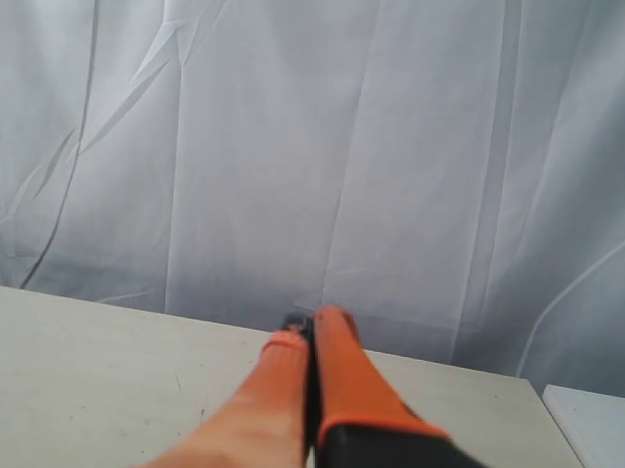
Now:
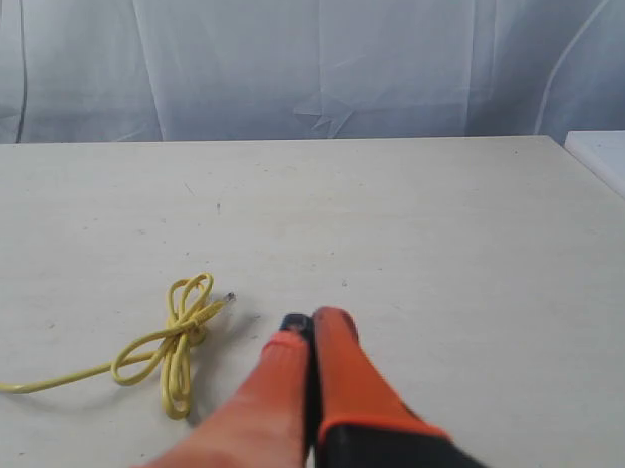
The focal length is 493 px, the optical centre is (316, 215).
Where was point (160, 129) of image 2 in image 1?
[165, 295]
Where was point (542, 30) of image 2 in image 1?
[532, 282]
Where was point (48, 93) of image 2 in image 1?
[72, 243]
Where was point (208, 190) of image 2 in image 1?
[195, 387]
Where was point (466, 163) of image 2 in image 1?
[448, 402]
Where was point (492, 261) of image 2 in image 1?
out of view
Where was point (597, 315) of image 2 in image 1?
out of view
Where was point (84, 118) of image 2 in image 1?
[98, 271]
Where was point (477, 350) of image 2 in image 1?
out of view
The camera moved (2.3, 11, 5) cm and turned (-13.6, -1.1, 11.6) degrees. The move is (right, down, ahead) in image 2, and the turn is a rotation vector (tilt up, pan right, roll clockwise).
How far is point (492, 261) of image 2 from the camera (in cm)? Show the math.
Match in image 1: out of view, so can't triangulate
Depth ≈ 45.6 cm
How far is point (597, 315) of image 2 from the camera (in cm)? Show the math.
Match in image 1: out of view, so can't triangulate
Depth ≈ 39.7 cm
